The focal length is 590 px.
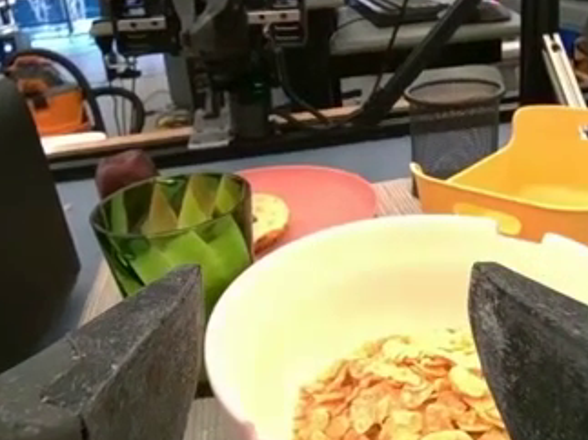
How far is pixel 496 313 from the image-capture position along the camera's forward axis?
0.097 metres

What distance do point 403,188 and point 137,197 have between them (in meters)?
0.311

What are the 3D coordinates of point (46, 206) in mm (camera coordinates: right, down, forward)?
(-184, -10, 434)

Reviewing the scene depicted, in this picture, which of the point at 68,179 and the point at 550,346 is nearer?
the point at 550,346

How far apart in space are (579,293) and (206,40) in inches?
14.11

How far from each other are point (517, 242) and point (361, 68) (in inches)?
32.03

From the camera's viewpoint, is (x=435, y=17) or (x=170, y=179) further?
(x=435, y=17)

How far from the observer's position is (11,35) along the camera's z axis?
385.8cm

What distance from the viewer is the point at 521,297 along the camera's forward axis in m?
0.092

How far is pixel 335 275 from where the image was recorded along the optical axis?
0.330 metres

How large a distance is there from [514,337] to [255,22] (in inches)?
19.92

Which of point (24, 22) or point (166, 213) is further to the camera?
point (24, 22)

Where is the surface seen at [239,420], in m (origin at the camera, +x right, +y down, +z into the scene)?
(-0.019, 0.071, 0.211)

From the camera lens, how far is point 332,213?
53.1 centimetres

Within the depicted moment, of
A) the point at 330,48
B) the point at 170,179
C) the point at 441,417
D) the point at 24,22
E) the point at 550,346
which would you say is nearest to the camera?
the point at 550,346

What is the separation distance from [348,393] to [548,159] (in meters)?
0.339

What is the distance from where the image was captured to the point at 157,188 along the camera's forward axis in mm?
370

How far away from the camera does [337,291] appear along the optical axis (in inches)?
13.03

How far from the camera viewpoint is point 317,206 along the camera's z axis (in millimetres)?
551

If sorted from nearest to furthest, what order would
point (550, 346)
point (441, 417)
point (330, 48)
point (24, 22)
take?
point (550, 346), point (441, 417), point (330, 48), point (24, 22)

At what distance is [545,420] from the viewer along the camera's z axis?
8.3 centimetres

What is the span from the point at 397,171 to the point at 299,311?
1.185 feet

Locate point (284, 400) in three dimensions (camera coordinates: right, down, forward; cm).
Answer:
(-0.5, 9.1, 30.0)
